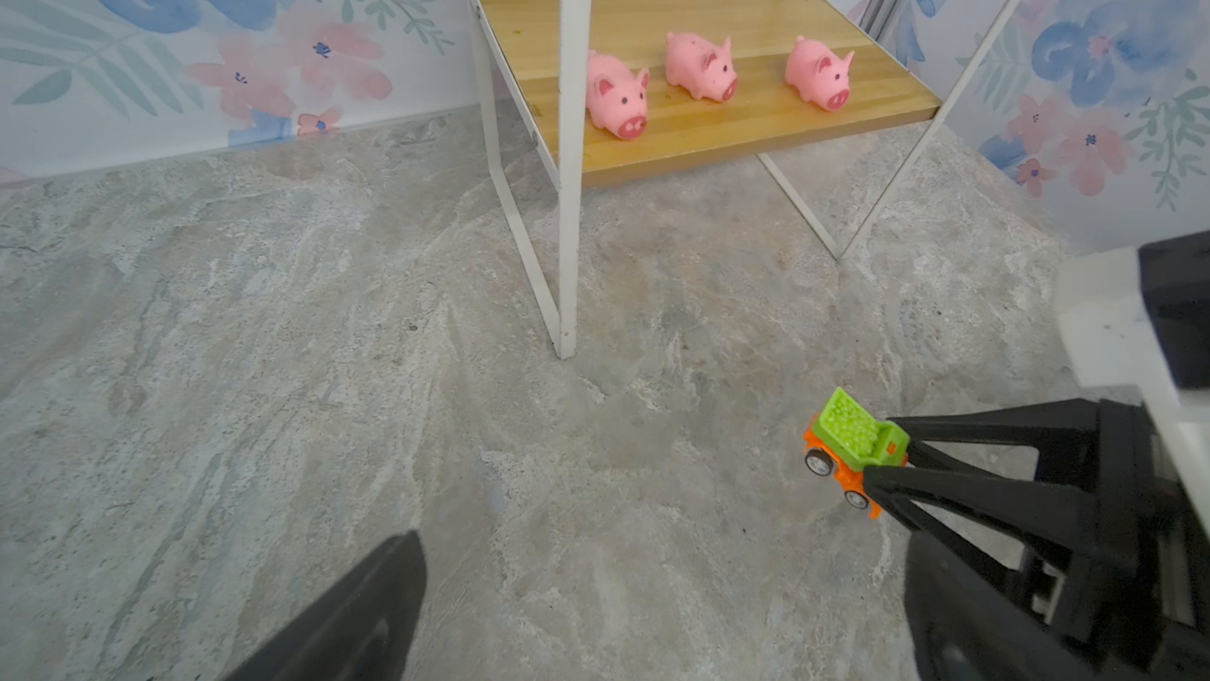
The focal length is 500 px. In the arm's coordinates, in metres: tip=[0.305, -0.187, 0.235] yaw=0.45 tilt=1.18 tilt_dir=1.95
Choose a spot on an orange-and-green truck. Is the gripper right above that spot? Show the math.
Orange-and-green truck: pixel (850, 438)
Going straight down, the gripper lands at: (588, 670)
Error right in the picture: about 0.108 m
Error up in the picture: about 0.071 m
Picture right, in the arm's axes = (cos(yaw), sin(yaw)) = (cos(0.45), sin(0.45)) = (0.900, 0.435)
Picture up, in the arm's axes = (-sin(yaw), cos(yaw)) = (-0.435, 0.900)
Move = error right * picture right + error up * picture up = 0.108 * (0.900, 0.435) + 0.071 * (-0.435, 0.900) = (0.066, 0.111) m
Target = tip + move = (0.305, -0.187) + (0.066, 0.111) = (0.371, -0.076) m
Length of the move = sqrt(0.066^2 + 0.111^2) = 0.129 m
Lined up (within 0.02 m)? 0.129 >= 0.02, so no
